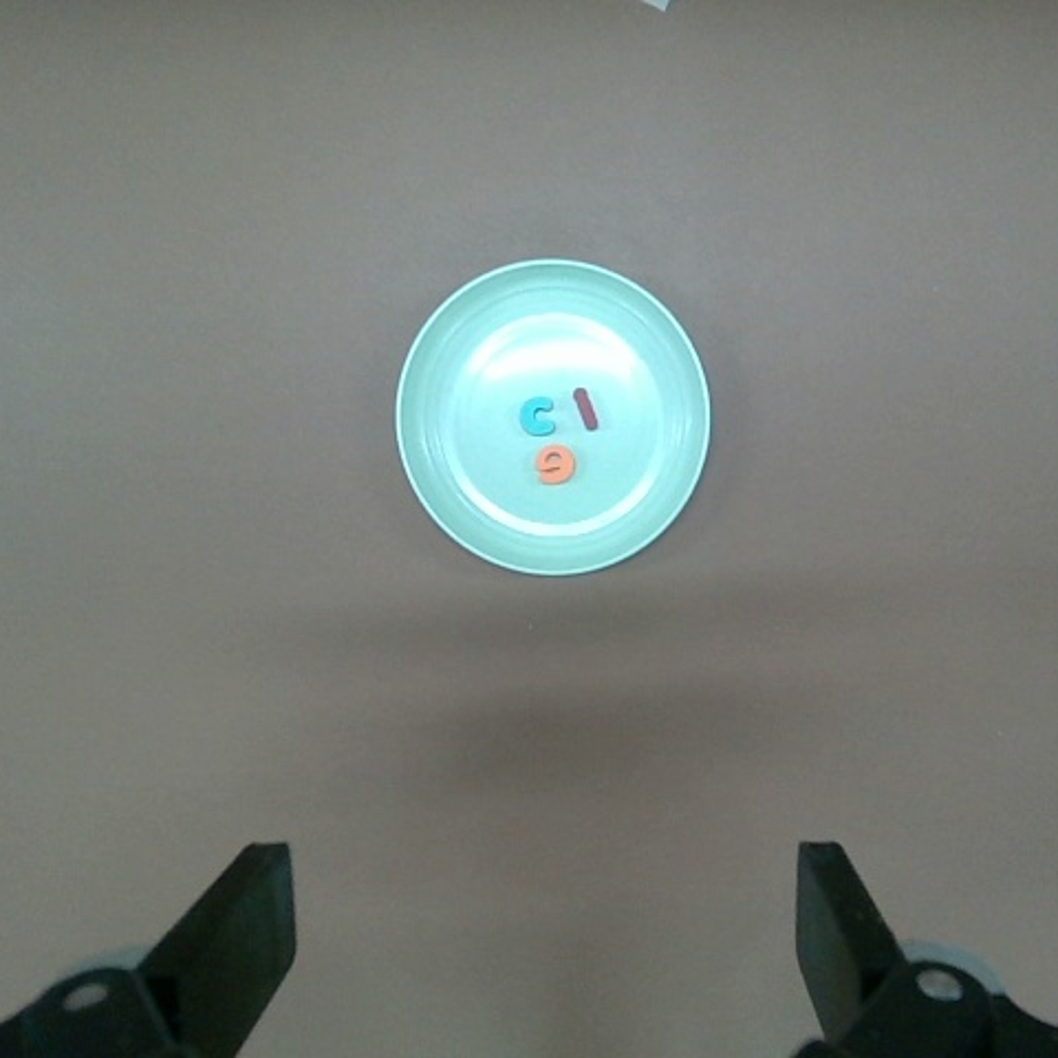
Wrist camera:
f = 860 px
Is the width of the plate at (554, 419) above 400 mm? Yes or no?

no

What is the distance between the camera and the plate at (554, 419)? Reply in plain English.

Seen from the camera, the plate at (554, 419) lies at a depth of 553 mm.

